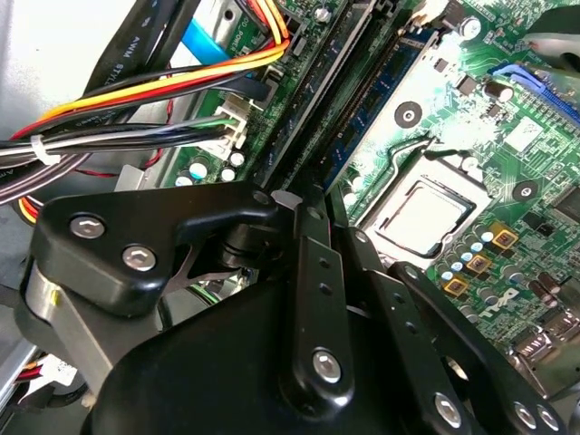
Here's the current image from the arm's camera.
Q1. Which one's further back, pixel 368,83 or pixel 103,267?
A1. pixel 368,83

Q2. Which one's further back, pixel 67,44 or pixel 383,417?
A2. pixel 67,44

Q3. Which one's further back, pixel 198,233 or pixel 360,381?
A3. pixel 198,233

